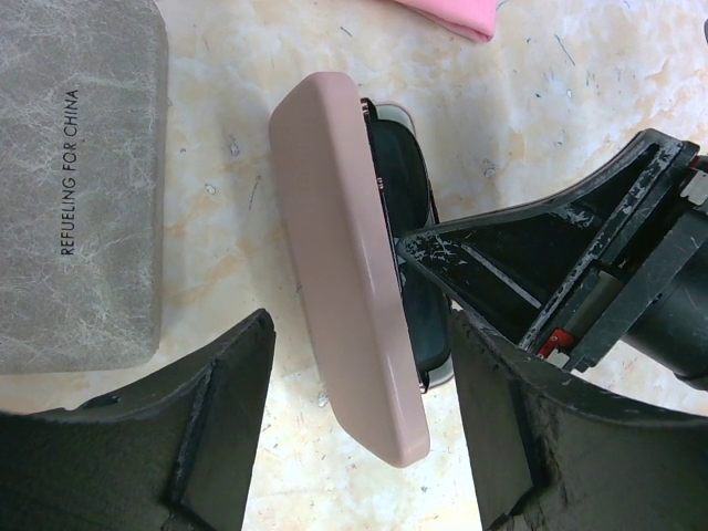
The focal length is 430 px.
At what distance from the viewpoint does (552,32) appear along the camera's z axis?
283mm

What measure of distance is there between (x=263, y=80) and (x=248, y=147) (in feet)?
0.121

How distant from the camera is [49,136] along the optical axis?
0.557 ft

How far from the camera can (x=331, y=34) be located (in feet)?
0.779

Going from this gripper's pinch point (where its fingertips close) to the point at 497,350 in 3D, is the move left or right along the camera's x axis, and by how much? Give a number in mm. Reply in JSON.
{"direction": "right", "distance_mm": 33}

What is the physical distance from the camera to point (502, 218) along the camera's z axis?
184 millimetres

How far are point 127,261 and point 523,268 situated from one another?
0.167 metres

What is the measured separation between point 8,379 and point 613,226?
0.266 m

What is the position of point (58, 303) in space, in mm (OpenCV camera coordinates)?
(-122, 15, 173)

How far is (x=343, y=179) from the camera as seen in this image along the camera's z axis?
159mm

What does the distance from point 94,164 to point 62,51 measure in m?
0.045

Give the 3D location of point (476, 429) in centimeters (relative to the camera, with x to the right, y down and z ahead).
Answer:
(3.1, 4.4, 11.6)

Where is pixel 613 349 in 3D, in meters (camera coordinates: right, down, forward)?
(0.183, 0.060, 0.309)

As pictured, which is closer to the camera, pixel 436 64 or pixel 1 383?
pixel 1 383

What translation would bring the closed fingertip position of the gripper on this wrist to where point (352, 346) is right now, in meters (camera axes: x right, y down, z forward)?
(-0.004, 0.015, 0.036)

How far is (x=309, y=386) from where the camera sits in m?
0.242

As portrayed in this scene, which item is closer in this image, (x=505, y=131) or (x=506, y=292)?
(x=506, y=292)

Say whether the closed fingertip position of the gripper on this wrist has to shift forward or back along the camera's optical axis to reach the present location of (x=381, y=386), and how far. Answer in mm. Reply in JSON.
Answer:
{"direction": "forward", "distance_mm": 19}

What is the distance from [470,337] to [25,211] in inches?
6.87

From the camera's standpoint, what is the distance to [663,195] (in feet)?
0.477

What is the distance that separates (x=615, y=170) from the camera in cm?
15.4

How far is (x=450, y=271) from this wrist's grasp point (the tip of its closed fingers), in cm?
6.9

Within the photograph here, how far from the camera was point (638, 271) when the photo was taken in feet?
0.479

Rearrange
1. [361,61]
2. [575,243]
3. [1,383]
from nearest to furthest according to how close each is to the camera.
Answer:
[575,243], [1,383], [361,61]

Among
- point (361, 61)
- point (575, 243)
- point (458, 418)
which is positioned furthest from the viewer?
point (458, 418)

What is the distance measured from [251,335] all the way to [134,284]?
0.089 metres
